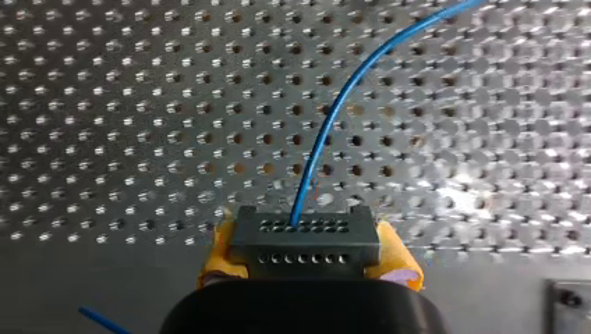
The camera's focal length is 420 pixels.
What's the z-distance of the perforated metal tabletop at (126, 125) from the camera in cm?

around 28.2 centimetres

